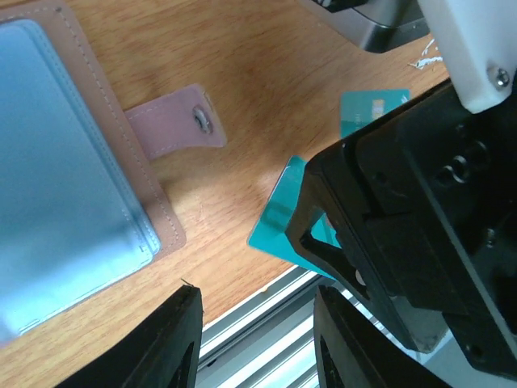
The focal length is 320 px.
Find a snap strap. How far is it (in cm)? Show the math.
Location: (174, 125)
Endpoints: (163, 95), (184, 147)
Size in pixels = sqrt((184 - 163)^2 + (147 - 95)^2) = 56 px
True size: about 2.1 cm
Distance = focal length * true size / size in pixels = 320 * 2.1 / 56 = 12.0 cm
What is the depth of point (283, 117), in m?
0.156
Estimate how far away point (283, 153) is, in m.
0.162
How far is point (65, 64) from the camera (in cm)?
10.8
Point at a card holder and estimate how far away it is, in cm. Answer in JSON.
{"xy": [65, 186], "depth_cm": 11.2}
